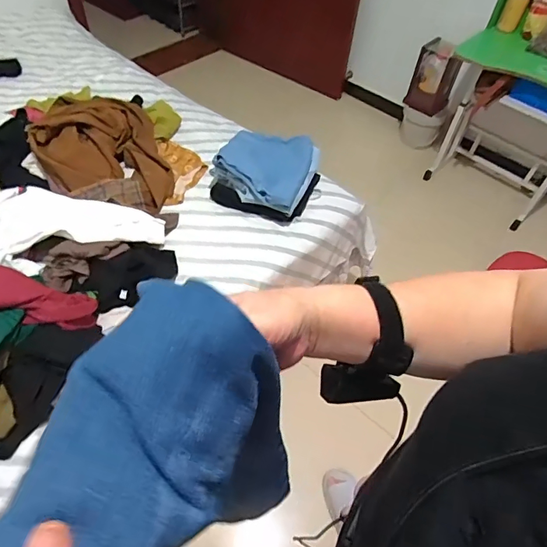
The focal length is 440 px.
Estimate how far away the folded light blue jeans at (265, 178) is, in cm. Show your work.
Endpoints: (218, 151), (311, 181)
Real size ≈ 28.6 cm
Size in the image = √((311 − 218)² + (181 − 151)²) = 98 px
Distance = focal length × real size ÷ size in the image = 440 × 28.6 ÷ 98 = 128.4 cm
